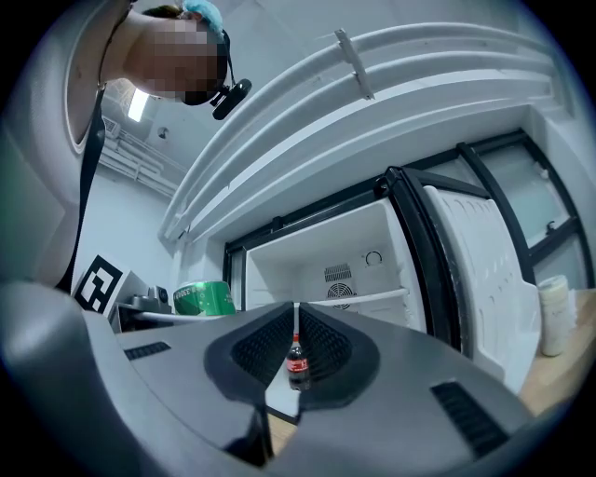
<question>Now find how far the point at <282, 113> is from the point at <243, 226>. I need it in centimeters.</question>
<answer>Somewhere around 106.6 centimeters.</answer>
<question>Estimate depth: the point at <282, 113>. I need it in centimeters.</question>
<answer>The point at <282, 113> sits about 67.7 centimeters away.</answer>
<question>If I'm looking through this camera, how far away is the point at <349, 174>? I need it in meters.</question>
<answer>Approximately 0.875 meters.</answer>
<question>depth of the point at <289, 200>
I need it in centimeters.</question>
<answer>Maybe 108.6 centimeters.</answer>
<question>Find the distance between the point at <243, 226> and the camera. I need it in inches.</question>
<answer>Roughly 54.6 inches.</answer>
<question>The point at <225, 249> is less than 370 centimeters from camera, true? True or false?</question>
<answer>True</answer>
